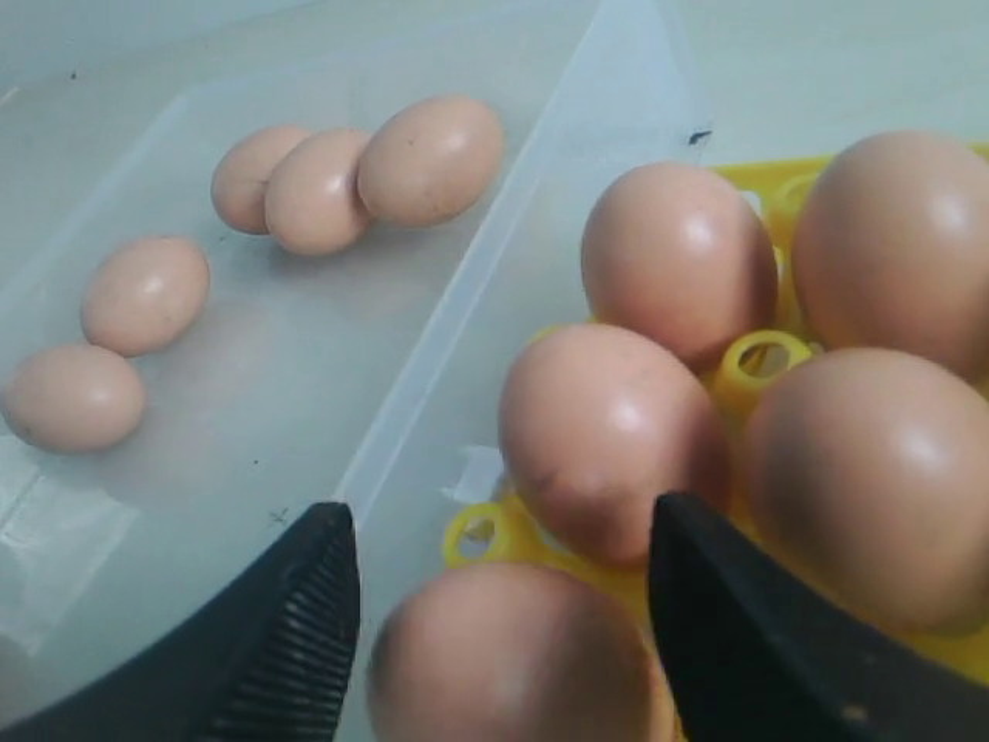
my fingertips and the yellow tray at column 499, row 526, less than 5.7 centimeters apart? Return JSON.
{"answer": true}
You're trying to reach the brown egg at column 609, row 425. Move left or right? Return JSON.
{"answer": "right"}
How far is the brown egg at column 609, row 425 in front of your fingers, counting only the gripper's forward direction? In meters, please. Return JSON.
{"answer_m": 0.012}
